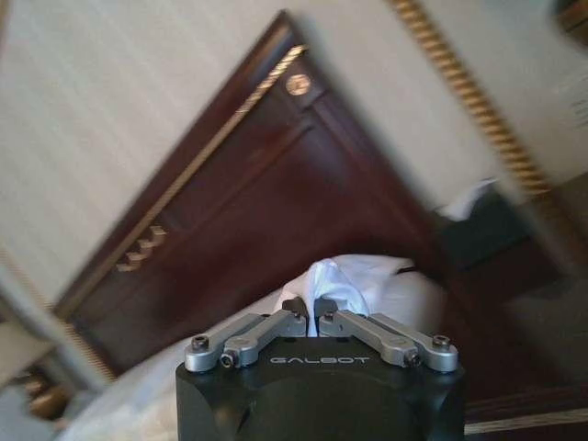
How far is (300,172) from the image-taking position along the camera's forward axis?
0.938 meters

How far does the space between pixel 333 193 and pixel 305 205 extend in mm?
87

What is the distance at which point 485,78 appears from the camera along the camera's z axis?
83.8cm

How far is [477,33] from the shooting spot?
31.88 inches

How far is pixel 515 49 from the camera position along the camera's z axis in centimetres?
79.4

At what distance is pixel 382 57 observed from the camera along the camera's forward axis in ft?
2.906

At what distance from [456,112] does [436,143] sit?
8.6cm

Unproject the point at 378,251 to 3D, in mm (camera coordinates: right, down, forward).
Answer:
(229, 74, 927)

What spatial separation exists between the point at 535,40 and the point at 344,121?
440 millimetres

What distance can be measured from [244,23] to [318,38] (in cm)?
20.6

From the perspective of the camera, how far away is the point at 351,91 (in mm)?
940

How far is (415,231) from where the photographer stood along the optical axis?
34.63 inches

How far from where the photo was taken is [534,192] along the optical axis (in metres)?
0.860

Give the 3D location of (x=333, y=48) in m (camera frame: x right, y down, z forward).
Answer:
(0.110, -0.446, 0.915)

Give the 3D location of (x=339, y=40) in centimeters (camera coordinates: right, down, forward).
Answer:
(12.5, -45.9, 90.3)

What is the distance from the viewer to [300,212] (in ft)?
3.213

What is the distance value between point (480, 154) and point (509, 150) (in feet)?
0.221

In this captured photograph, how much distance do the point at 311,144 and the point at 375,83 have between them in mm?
229
